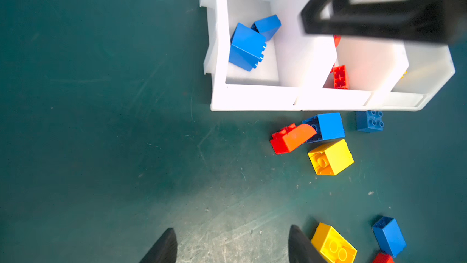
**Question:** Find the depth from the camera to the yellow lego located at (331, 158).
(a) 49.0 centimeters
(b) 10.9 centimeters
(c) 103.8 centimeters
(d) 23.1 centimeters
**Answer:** d

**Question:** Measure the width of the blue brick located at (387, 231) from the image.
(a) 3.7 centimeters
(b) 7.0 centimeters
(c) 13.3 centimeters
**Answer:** a

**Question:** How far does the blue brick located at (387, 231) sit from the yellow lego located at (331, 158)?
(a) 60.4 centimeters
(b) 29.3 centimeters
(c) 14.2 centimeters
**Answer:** c

